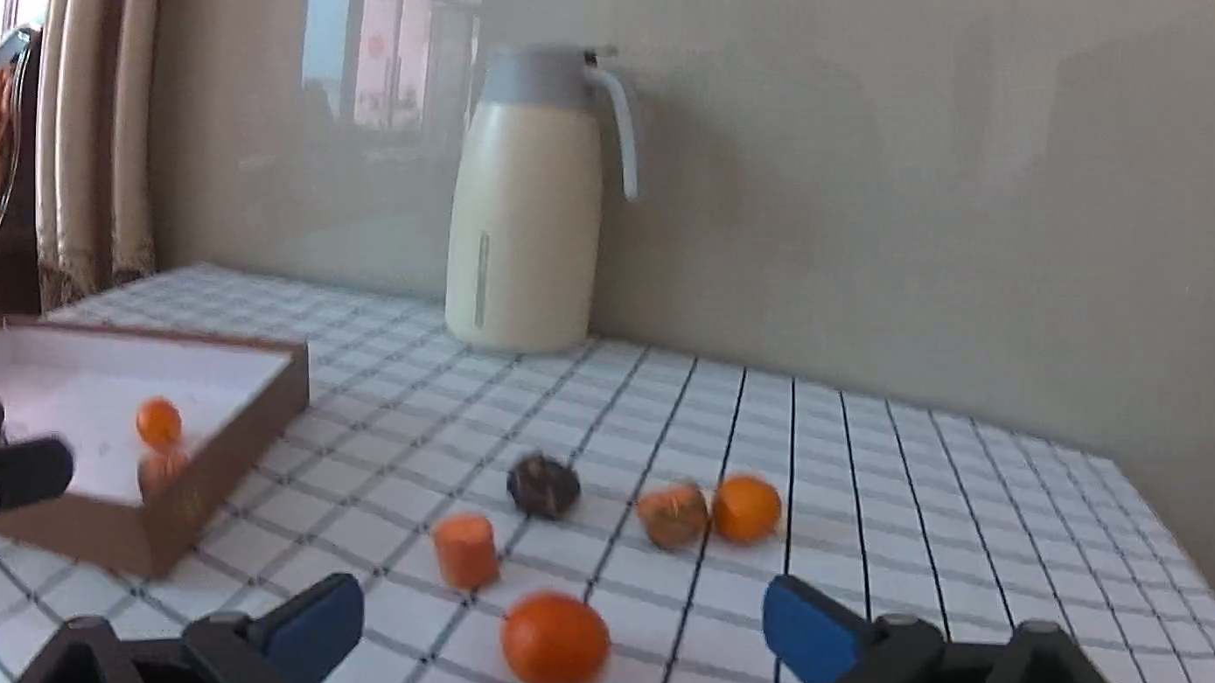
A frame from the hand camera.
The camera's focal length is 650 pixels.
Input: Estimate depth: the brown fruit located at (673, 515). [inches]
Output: 12.9 in
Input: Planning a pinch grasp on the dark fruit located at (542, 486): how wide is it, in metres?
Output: 0.041 m
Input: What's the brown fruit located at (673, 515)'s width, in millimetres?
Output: 36 mm
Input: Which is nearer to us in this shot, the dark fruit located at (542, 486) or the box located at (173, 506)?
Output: The box
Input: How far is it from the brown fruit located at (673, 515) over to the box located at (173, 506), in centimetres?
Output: 24.8 cm
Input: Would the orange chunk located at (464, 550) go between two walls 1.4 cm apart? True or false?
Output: False
